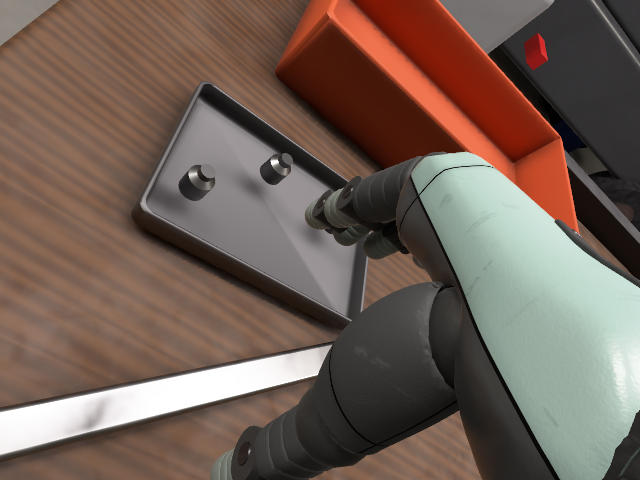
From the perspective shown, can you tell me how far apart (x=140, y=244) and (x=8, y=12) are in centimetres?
139.8

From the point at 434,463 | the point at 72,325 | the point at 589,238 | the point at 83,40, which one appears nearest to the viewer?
the point at 72,325

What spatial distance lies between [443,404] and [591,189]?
3.348 ft

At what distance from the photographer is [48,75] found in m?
0.358

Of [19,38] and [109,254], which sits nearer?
[109,254]

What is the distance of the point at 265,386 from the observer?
0.358m

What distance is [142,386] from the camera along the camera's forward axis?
30.3 centimetres

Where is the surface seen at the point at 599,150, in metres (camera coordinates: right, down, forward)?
(1.880, -0.602, 3.157)

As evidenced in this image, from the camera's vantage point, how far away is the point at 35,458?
0.856 feet

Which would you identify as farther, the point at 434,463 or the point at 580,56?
the point at 580,56

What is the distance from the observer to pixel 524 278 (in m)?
0.085

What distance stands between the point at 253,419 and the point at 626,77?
322.7 cm

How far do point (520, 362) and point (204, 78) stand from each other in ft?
1.482

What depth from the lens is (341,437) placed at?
0.112 meters

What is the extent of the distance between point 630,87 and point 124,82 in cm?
322.8

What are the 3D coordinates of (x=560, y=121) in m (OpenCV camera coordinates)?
(2.161, -1.065, 4.216)

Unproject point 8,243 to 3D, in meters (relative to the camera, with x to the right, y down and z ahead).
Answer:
(-0.196, 0.002, 0.295)

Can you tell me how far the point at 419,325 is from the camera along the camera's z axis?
0.096 m

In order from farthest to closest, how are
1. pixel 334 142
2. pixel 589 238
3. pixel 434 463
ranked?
pixel 589 238 → pixel 334 142 → pixel 434 463

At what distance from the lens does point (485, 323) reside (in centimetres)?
8.4

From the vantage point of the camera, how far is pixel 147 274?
1.132 feet

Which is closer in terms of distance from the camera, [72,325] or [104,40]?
[72,325]

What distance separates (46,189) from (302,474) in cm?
28.4
